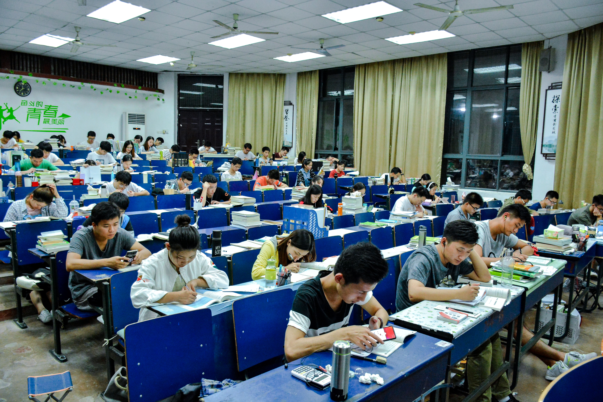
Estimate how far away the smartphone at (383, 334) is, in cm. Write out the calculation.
Opposite edges: (372, 332), (393, 327)
Actual span across the line of sight ~ 10.0 cm
Apparent span = sqrt((393 - 372)**2 + (332 - 327)**2) = 22 px
Focal length ~ 450 px
Depth = focal length * actual span / apparent span = 450 * 10.0 / 22 = 204.5 cm
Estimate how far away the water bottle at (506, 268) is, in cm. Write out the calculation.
Opposite edges: (507, 248), (506, 287)
Actual span across the line of sight ~ 24.2 cm
Apparent span = sqrt((507 - 506)**2 + (287 - 248)**2) = 39 px
Depth = focal length * actual span / apparent span = 450 * 24.2 / 39 = 279.2 cm
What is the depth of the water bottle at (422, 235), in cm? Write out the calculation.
Opposite edges: (422, 225), (421, 247)
Actual span across the line of sight ~ 21.2 cm
Apparent span = sqrt((422 - 421)**2 + (247 - 225)**2) = 22 px
Depth = focal length * actual span / apparent span = 450 * 21.2 / 22 = 433.6 cm
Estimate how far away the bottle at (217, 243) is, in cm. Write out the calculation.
Opposite edges: (216, 230), (216, 256)
Actual span across the line of sight ~ 22.0 cm
Apparent span = 256 - 230 = 26 px
Depth = focal length * actual span / apparent span = 450 * 22.0 / 26 = 380.8 cm
